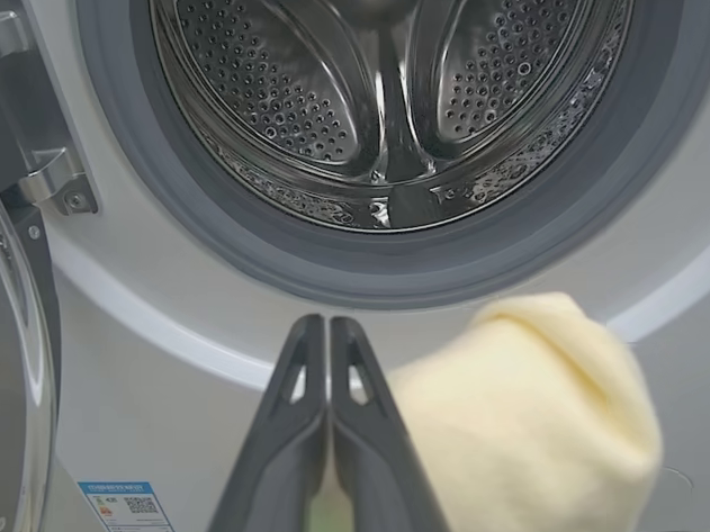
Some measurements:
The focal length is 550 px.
> In this picture, how far from the camera is pixel <315, 274>? No need to be exact. Use a full sentence.
The range from the camera to pixel <315, 274> is 36 cm.
> Pixel <662, 160> is how far from the camera? No need to be exact. Use a full sentence.
The estimated depth of pixel <662, 160> from the camera is 33 cm.
> From the camera, how far is pixel <486, 380>? No need to be exact. Use a full sentence.
The camera depth at pixel <486, 380> is 10 cm.
